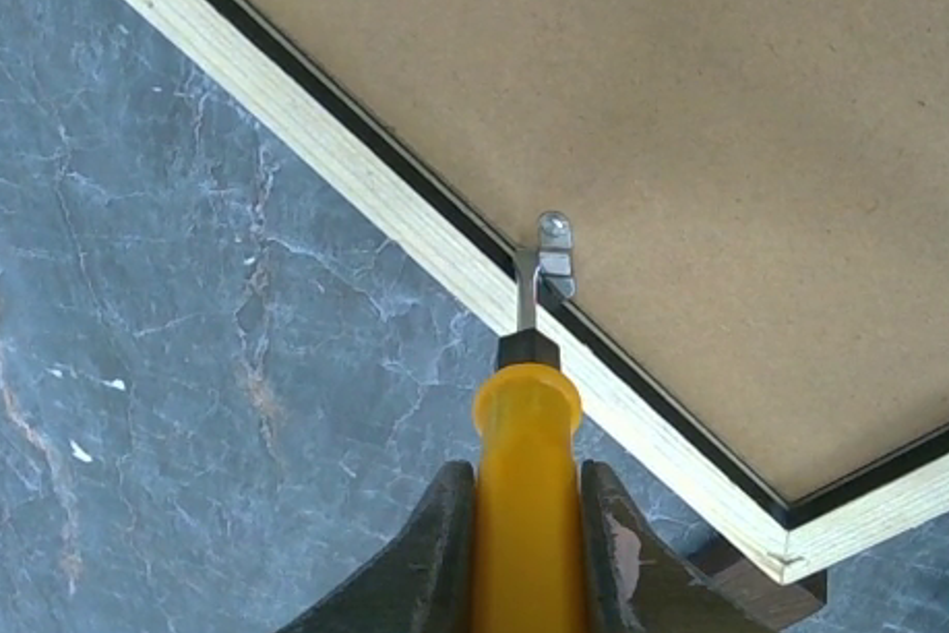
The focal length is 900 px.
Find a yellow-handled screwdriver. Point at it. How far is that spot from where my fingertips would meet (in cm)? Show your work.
Where the fingertips would meet: pixel (531, 477), depth: about 14.9 cm
Yellow-handled screwdriver: pixel (526, 605), depth: about 10.7 cm
Forward = object depth - fingertip depth = 10.7 - 14.9 = -4.2 cm
Right of the fingertips: about 0.0 cm
Down from the fingertips: about 1.0 cm
Distance = sqrt(forward^2 + right^2 + down^2) = sqrt((-4.2)^2 + 0.0^2 + 1.0^2) = 4.3 cm
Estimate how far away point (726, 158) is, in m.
0.19
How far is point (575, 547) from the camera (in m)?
0.12
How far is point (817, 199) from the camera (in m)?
0.19
